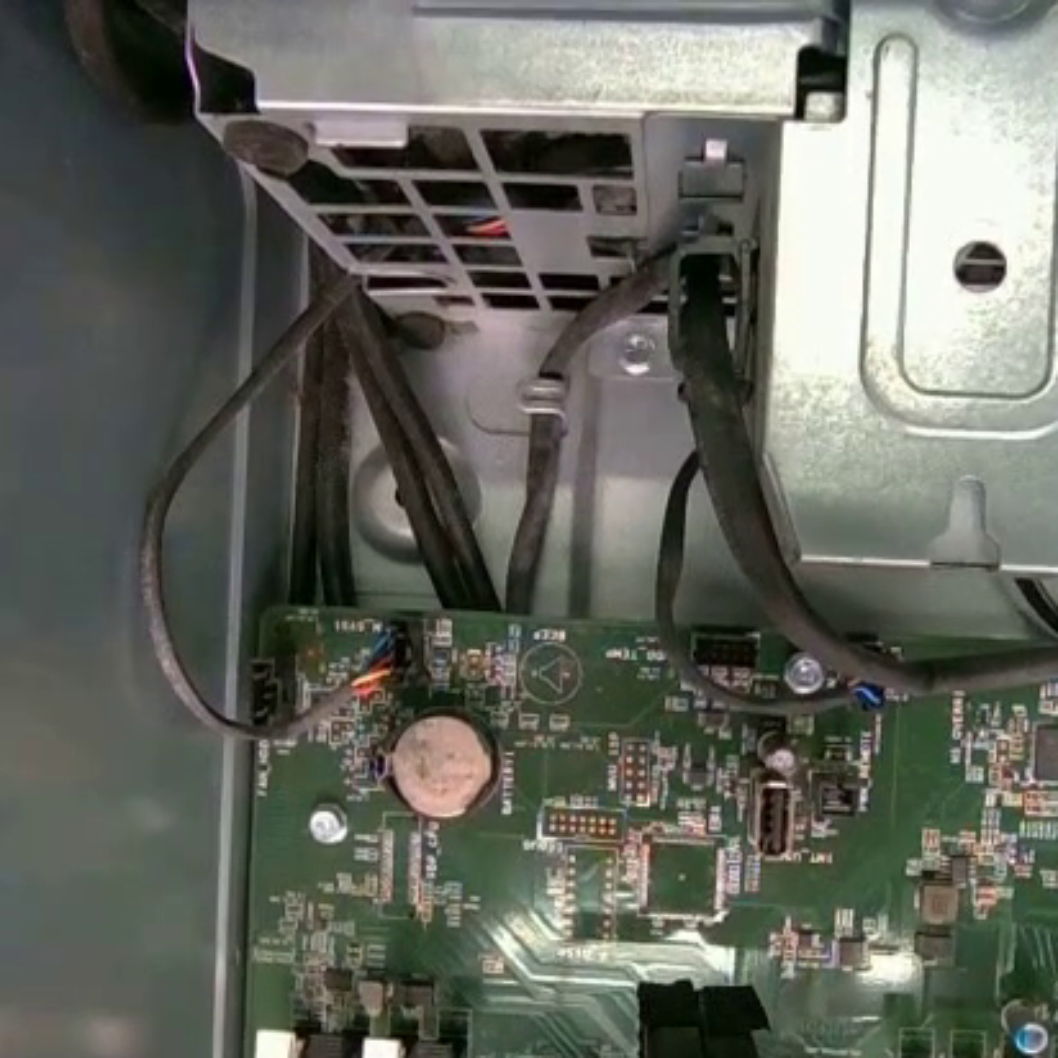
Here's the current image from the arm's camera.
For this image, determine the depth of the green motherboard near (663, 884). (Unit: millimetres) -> 204 mm
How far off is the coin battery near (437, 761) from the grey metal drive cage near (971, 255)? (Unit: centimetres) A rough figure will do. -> 13 cm
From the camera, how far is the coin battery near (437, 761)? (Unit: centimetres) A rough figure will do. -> 20 cm
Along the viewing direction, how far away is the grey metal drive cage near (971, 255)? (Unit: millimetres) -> 120 mm
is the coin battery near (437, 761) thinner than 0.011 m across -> No
